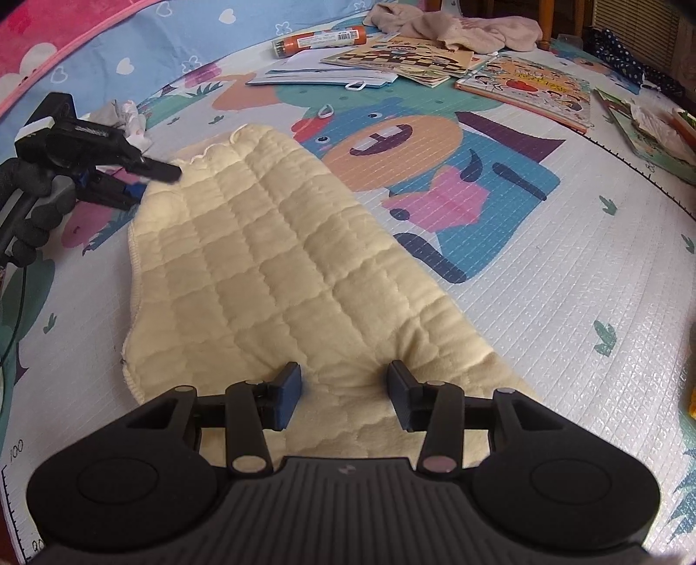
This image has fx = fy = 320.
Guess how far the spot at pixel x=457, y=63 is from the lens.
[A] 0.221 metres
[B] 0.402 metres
B

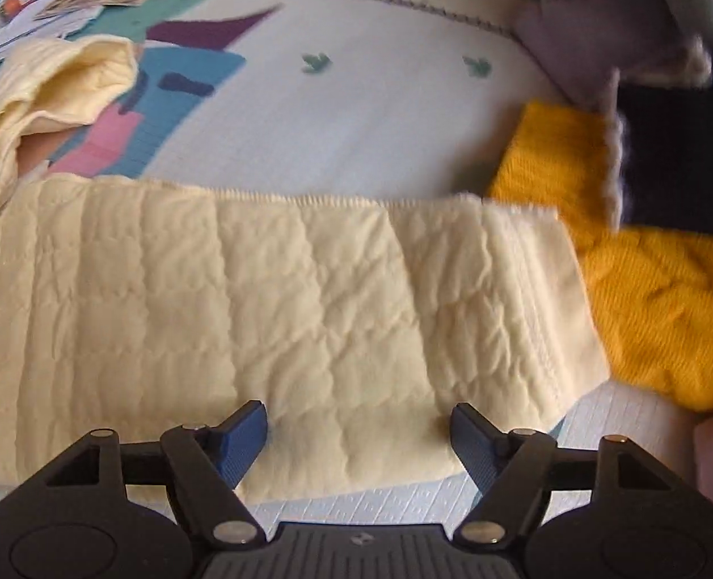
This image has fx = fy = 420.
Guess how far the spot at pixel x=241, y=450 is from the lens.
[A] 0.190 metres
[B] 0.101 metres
B

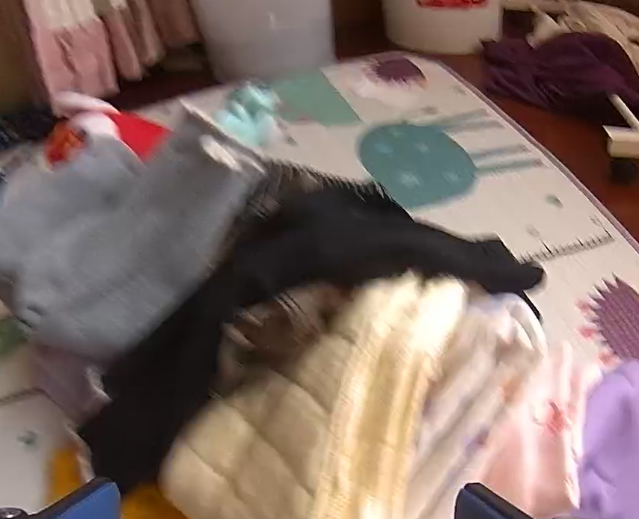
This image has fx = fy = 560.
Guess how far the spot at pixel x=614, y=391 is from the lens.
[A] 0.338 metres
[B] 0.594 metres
A

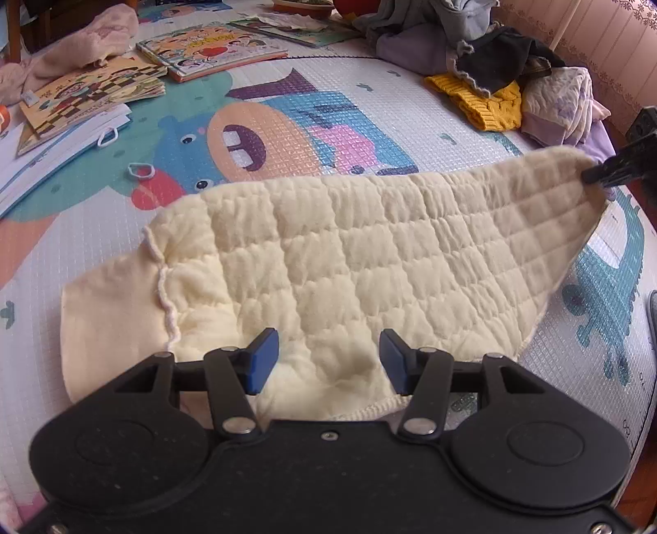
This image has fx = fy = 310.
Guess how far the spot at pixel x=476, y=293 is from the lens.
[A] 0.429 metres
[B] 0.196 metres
B

